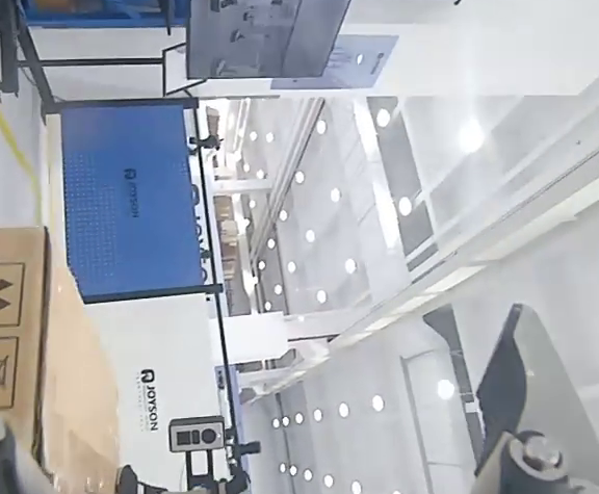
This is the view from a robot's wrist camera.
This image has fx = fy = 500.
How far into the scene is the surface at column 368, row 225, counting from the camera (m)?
6.205 m
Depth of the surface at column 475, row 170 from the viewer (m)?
5.241 m
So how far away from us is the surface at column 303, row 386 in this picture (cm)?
760.1 cm
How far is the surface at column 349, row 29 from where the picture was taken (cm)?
344.7 cm
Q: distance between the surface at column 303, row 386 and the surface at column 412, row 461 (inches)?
84.3 in
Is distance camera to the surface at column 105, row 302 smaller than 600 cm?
Yes
